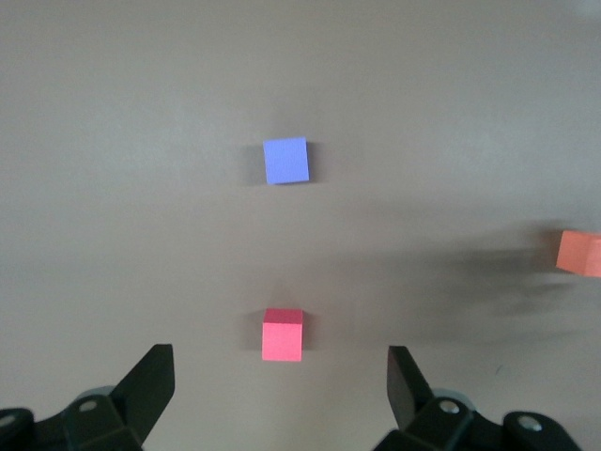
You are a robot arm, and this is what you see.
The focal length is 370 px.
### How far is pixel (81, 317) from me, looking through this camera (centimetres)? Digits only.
60.9

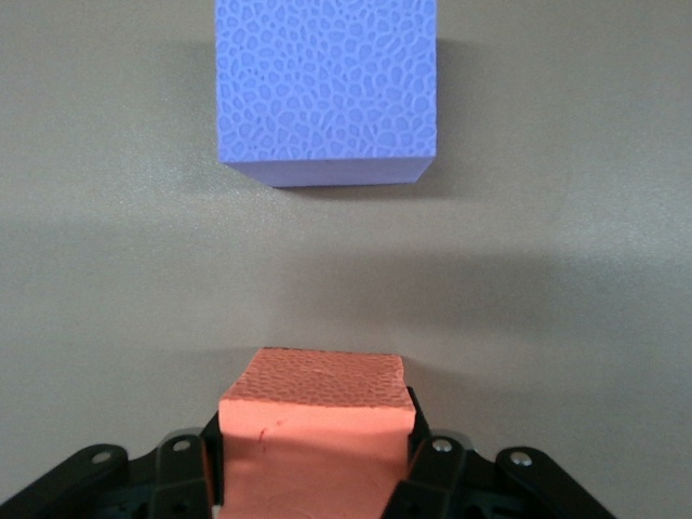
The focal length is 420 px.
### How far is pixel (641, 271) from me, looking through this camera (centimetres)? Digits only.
16.7

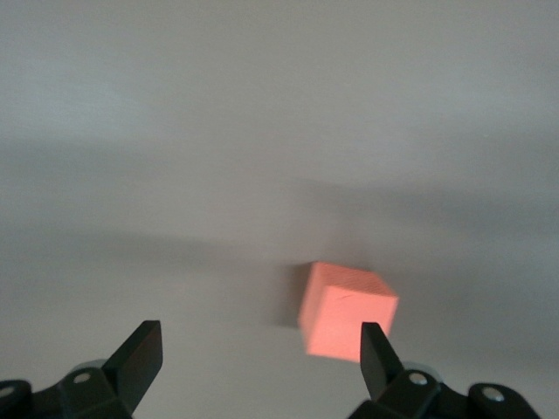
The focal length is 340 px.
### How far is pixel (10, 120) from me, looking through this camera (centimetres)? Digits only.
28.2

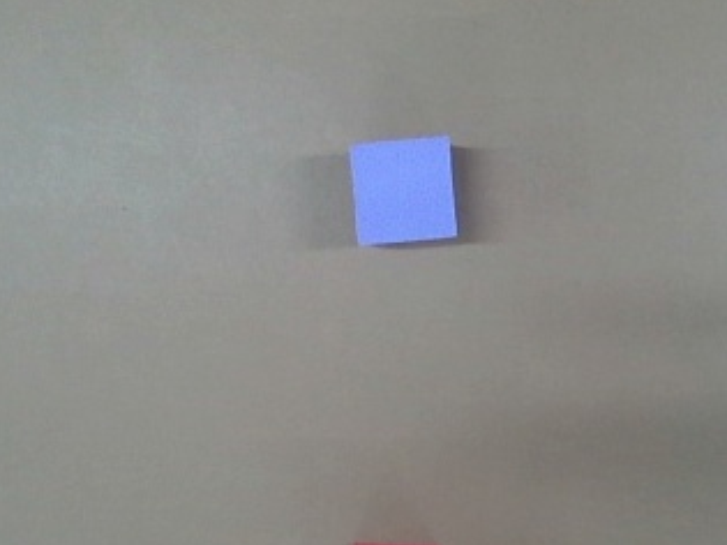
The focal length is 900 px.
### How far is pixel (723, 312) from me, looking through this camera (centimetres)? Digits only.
58.7

